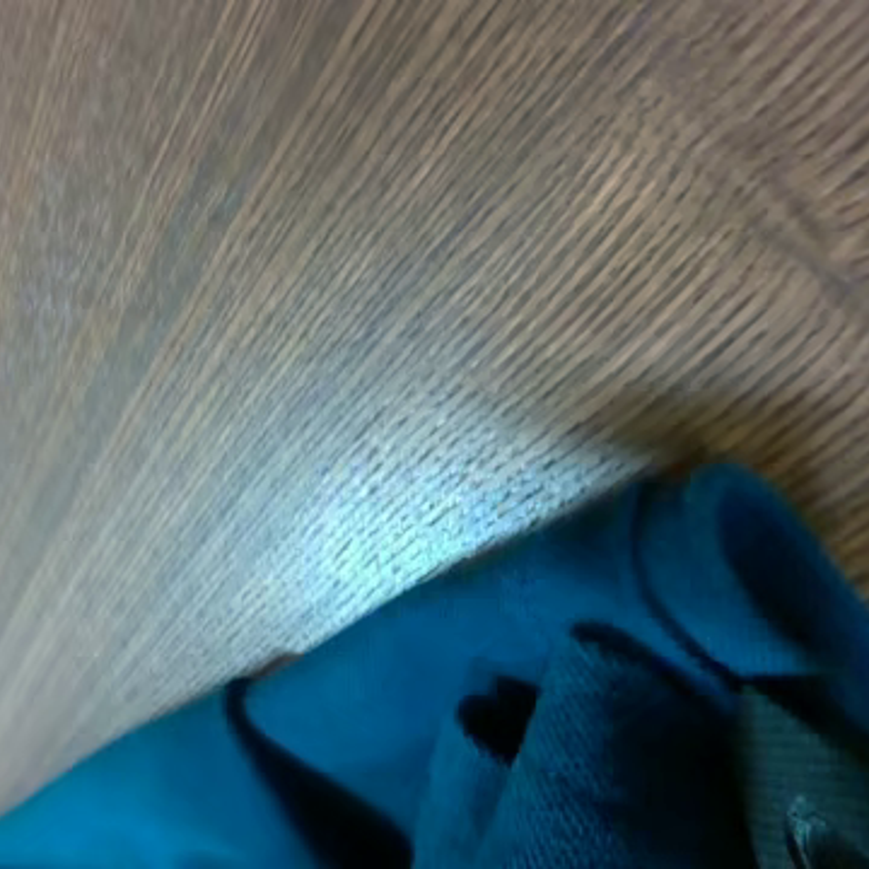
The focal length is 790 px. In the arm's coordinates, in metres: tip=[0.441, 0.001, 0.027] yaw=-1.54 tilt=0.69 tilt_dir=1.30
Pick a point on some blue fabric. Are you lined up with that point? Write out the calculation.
Blue fabric: pixel (491, 732)
Going straight down, the gripper lands at: (501, 626)
Offset right in the picture ≈ 0.001 m
Offset up in the picture ≈ -0.016 m
Picture right, in the arm's axes = (cos(yaw), sin(yaw)) = (cos(-1.54), sin(-1.54)) = (0.031, -1.000)
Picture up, in the arm's axes = (-sin(yaw), cos(yaw)) = (1.000, 0.031)
Move = offset right · picture right + offset up · picture up = 0.001 · (0.031, -1.000) + (-0.016) · (1.000, 0.031) = (-0.016, -0.001) m
Target = tip + move = (0.441, 0.001) + (-0.016, -0.001) = (0.425, 0.000) m
Distance to move = √((-0.016)² + (-0.001)²) = 0.016 m
Lined up (within 0.02 m)? 0.016 < 0.02, so yes
